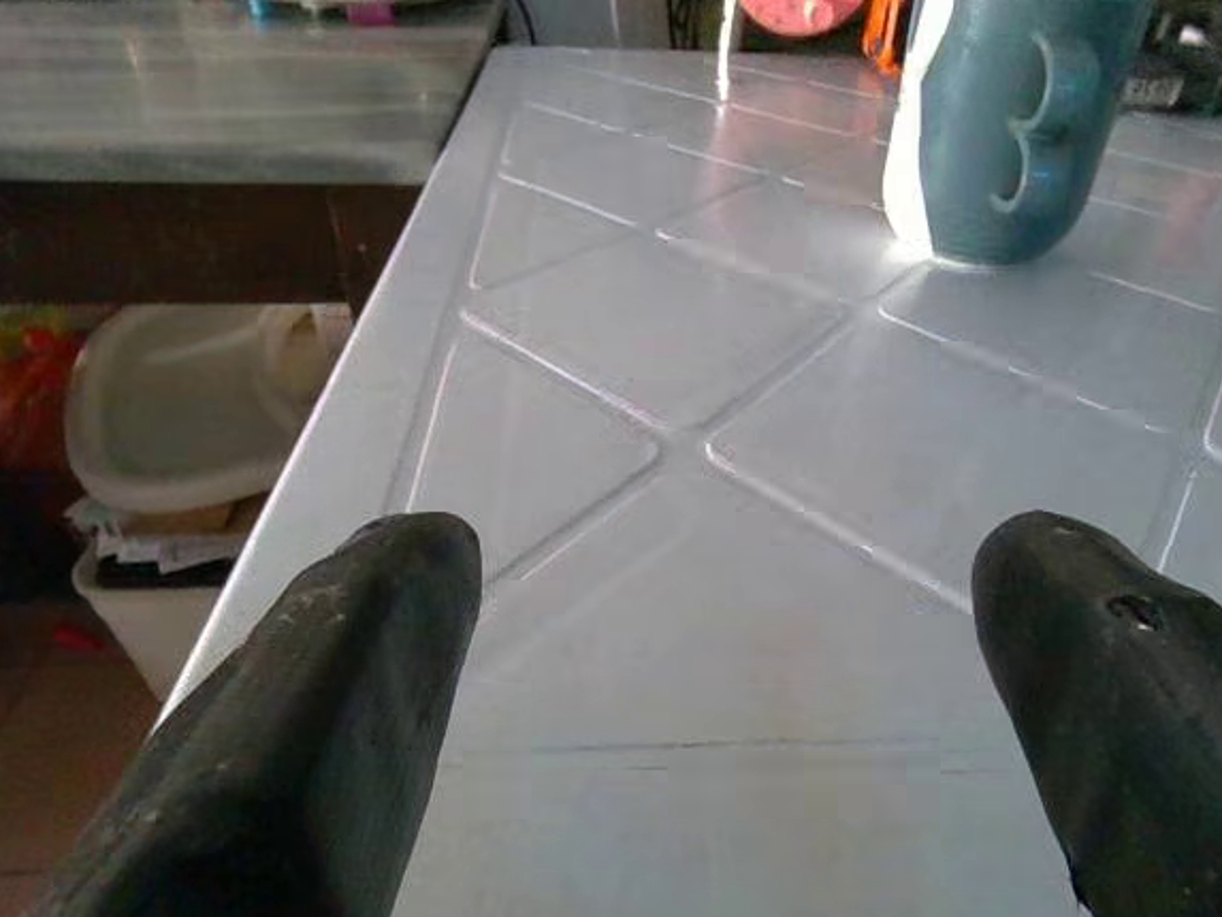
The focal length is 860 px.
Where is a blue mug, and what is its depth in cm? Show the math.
Pixel: (1011, 84)
Opposite edges: (901, 103), (1104, 141)
Size in pixels = sqrt((1104 - 901)^2 + (141 - 103)^2) = 207 px
Actual size ≈ 6.9 cm
Distance = focal length * actual size / size in pixels = 860 * 6.9 / 207 = 28.7 cm
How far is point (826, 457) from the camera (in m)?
0.212
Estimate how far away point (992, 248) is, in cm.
30.7
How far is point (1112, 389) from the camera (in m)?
0.250
